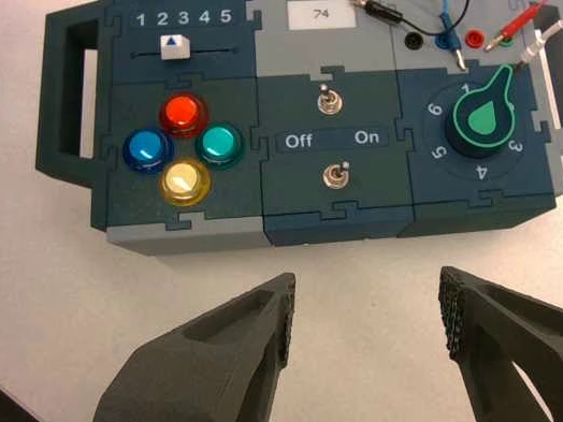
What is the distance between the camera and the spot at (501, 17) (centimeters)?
31.7
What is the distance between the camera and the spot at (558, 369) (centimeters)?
7.3
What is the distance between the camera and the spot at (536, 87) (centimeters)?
30.4
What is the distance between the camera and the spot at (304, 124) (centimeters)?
31.0
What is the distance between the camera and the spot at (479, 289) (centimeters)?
11.1
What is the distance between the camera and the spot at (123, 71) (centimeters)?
32.7
